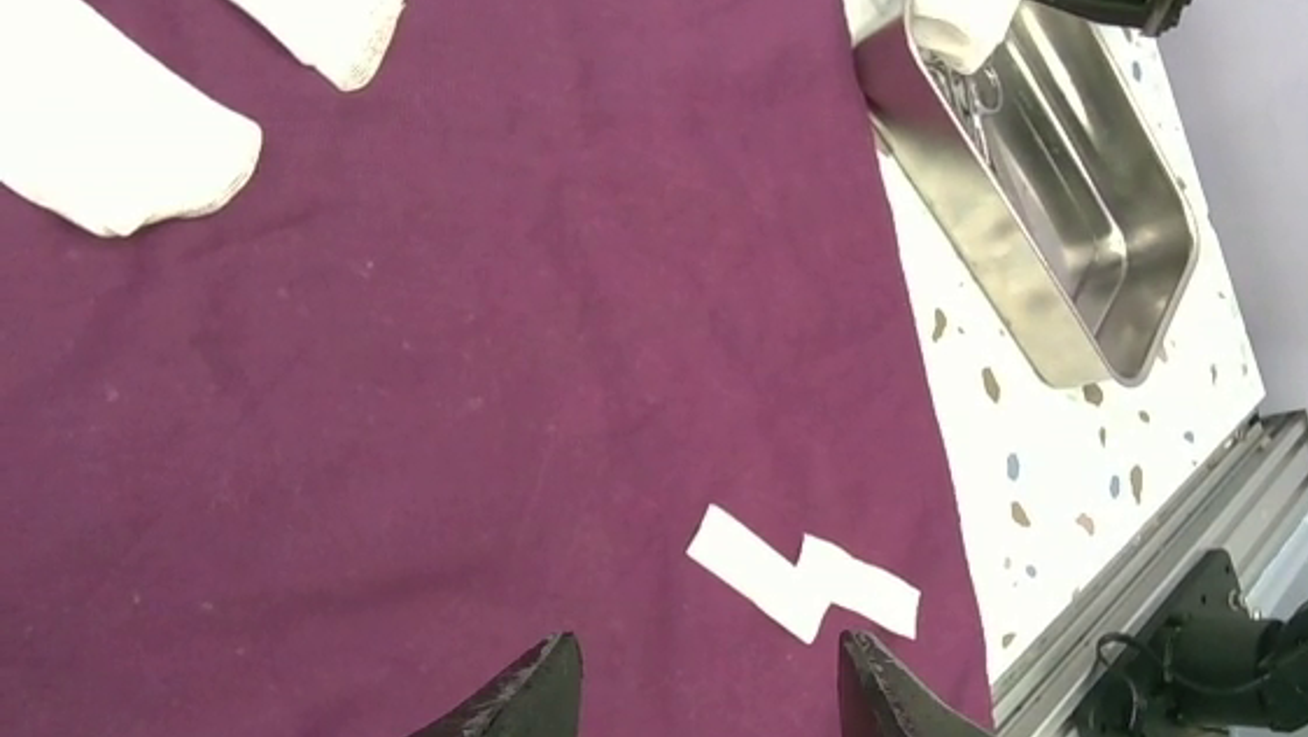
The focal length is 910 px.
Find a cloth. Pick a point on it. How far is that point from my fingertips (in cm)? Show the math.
Where the fingertips would meet: pixel (710, 643), depth ≈ 14.8 cm
Cloth: pixel (110, 145), depth ≈ 23.7 cm
Forward = object depth − fingertip depth = 23.7 − 14.8 = 8.9 cm
Right of the fingertips ≈ -16.4 cm
Down from the fingertips ≈ -11.6 cm
Total distance = √(forward² + right² + down²) = √(8.9² + (-16.4)² + (-11.6)²) = 22.0 cm
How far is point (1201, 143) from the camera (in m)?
0.678
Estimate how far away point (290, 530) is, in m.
0.263
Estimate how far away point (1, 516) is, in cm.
22.3
